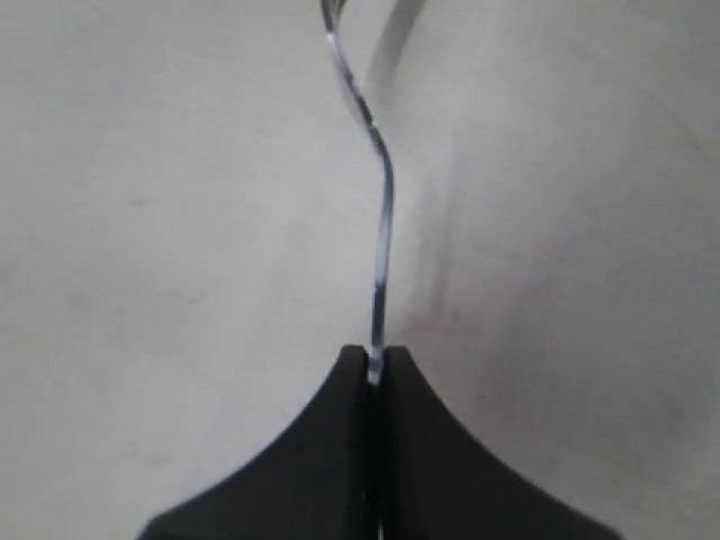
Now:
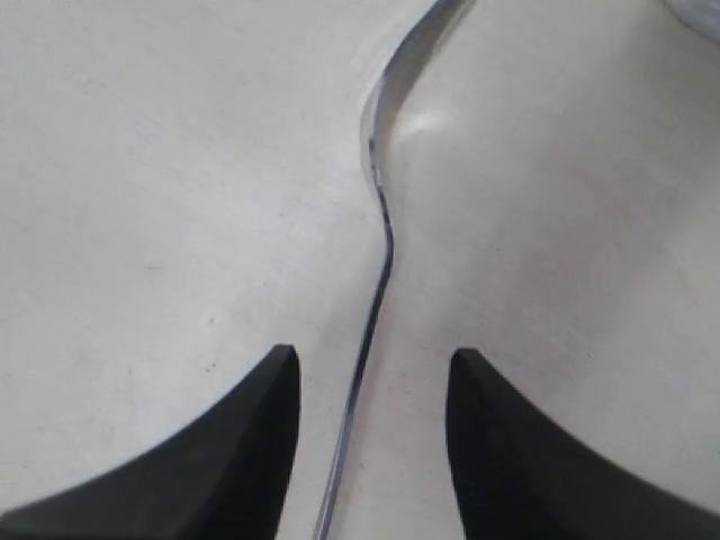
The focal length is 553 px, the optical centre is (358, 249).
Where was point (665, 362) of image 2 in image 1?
[683, 240]
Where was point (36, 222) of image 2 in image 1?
[40, 172]
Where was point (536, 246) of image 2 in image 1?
[523, 131]
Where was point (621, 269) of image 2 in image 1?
[619, 142]
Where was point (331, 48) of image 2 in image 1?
out of view
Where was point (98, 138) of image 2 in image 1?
[88, 84]
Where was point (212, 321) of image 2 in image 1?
[206, 250]
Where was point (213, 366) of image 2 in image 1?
[211, 296]
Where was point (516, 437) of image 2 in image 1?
on the gripper
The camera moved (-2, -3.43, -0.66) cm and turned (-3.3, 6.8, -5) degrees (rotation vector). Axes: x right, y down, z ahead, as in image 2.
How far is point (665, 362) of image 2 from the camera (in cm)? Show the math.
Match in image 1: (683, 240)
Lens distortion: small
Without the rotation = (683, 240) rotated by (3.3, -6.8, 5) degrees = (601, 234)
Disparity in y = 234 - 362 = -128 px
Pixels from centre = 234 - 249 = -15 px
Depth = (focal length * move down - pixels from centre * move ahead) / disparity = (553 * (-3.43) - (-15) * (-0.66)) / (-128) = (-1896.79 - 9.9) / (-128) = -1906.69 / (-128) = 14.9 cm
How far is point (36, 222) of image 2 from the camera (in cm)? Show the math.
Match in image 1: (40, 172)
Lens distortion: small
Without the rotation = (40, 172) rotated by (3.3, -6.8, 5) degrees = (-48, 98)
Disparity in y = 98 - 222 = -124 px
Pixels from centre = 98 - 249 = -151 px
Depth = (focal length * move down - pixels from centre * move ahead) / disparity = (553 * (-3.43) - (-151) * (-0.66)) / (-124) = (-1896.79 - 99.66) / (-124) = -1996.45 / (-124) = 16.1 cm
